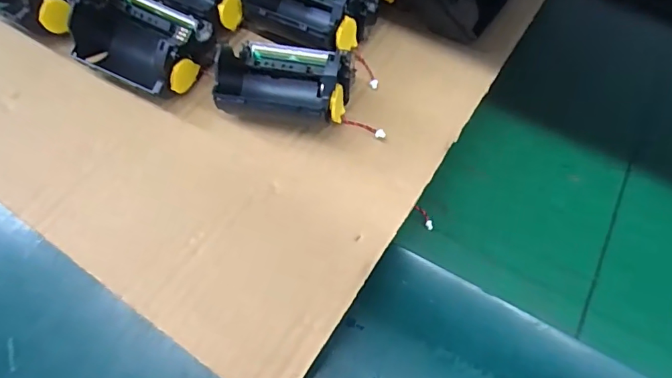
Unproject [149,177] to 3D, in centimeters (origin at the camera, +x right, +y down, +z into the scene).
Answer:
(-10.1, -0.6, 24.9)

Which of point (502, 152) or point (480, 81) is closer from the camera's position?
point (480, 81)

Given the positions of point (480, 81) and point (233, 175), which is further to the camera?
point (480, 81)

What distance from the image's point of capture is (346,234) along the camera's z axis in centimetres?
24.7

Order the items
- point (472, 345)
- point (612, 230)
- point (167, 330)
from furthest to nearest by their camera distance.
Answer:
point (612, 230) → point (472, 345) → point (167, 330)

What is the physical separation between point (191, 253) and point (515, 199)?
21.6 centimetres

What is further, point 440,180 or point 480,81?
point 440,180

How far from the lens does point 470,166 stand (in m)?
0.329

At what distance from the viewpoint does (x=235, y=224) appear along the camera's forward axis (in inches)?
9.65

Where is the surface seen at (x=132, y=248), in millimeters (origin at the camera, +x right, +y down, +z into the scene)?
(-103, 30, 233)

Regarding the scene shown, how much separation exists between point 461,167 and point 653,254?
0.132 m

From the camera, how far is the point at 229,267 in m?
0.235

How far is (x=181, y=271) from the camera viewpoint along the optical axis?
0.232m

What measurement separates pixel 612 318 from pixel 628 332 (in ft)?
0.036

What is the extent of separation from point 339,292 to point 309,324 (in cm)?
2.1

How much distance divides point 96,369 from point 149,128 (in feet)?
0.460

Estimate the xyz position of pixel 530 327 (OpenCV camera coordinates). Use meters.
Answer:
(0.112, 0.080, 0.274)

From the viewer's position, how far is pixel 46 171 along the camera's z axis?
246 mm

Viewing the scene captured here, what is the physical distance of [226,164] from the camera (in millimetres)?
260

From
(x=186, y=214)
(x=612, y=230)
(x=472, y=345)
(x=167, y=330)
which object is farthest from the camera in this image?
(x=612, y=230)

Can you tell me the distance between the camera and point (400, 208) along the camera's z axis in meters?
0.256

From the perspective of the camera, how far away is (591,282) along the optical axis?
300 millimetres

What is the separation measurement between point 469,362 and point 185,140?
0.205 m
